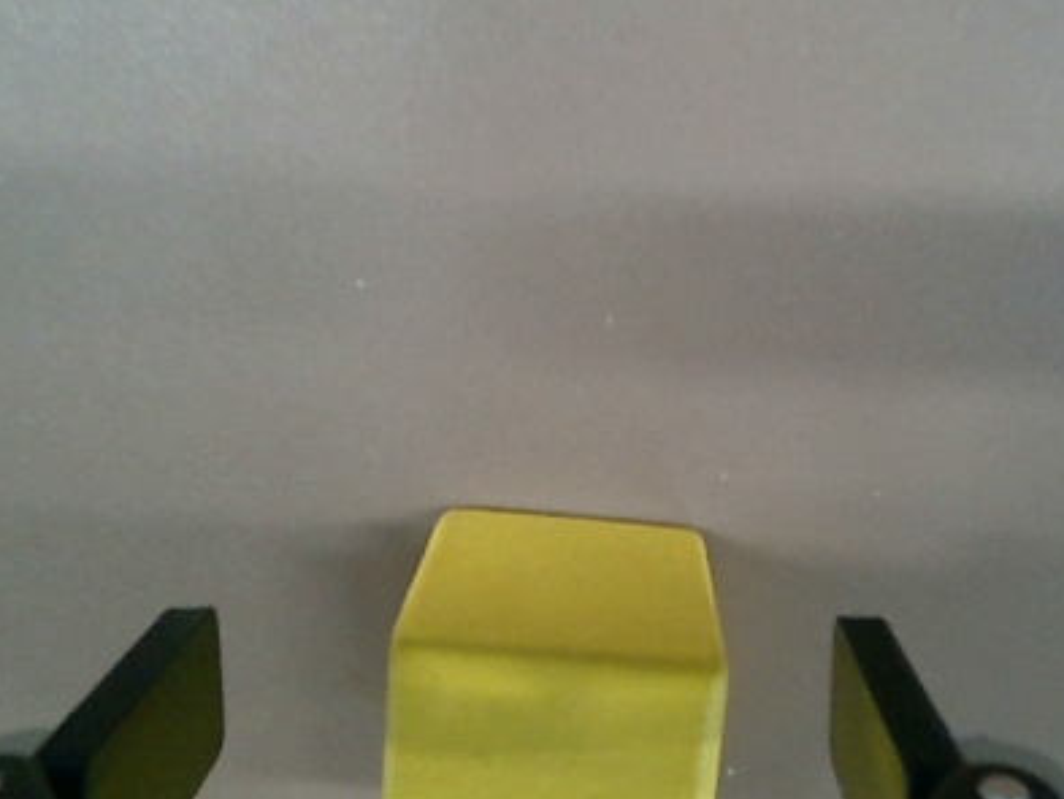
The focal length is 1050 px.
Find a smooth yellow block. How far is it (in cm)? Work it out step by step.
Location: (559, 648)
Edge pixels: (388, 706), (721, 721)
Apparent size = sqrt((721 - 388)^2 + (721 - 706)^2) = 333 px
Physical size: about 4.8 cm
Distance from the camera = focal length * physical size / apparent size = 1050 * 4.8 / 333 = 15.1 cm
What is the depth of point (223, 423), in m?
0.194
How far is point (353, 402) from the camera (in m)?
0.193
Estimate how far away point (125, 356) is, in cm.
19.3
